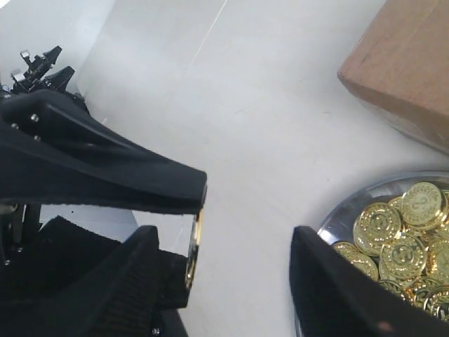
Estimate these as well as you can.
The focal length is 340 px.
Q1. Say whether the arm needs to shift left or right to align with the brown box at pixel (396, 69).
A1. right

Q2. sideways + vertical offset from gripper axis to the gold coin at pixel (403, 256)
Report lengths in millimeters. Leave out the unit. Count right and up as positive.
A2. [136, -90]

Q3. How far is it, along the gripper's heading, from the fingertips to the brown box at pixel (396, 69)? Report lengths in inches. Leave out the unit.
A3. 4.7

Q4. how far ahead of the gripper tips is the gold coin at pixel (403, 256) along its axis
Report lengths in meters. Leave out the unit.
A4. 0.115

